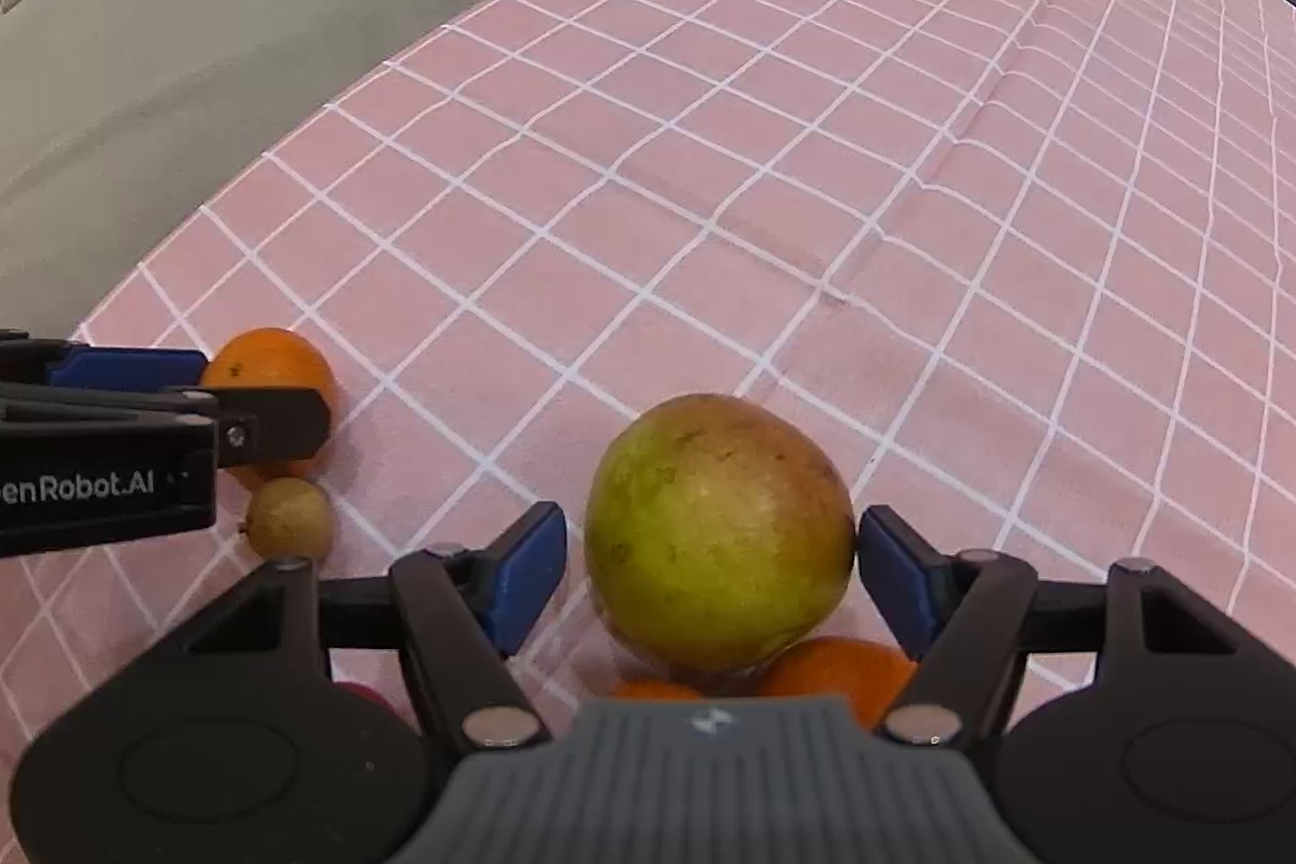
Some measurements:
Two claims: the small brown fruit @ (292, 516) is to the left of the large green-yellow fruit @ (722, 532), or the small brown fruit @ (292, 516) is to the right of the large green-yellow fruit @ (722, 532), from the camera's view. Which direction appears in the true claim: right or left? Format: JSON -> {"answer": "left"}
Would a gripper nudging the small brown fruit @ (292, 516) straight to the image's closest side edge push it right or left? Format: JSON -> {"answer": "left"}
